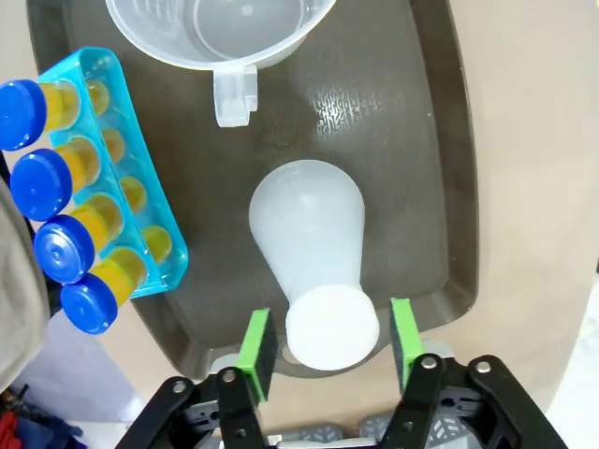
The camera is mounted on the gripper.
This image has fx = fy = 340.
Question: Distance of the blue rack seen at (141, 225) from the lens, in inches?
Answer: around 8.1 in

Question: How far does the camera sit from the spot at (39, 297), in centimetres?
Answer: around 32.2 cm

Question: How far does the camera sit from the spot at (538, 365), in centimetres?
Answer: around 38.2 cm

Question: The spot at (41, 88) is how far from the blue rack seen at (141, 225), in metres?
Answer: around 0.111 m

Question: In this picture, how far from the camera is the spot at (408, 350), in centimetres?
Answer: around 10.4 cm

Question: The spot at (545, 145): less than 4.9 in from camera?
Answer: no

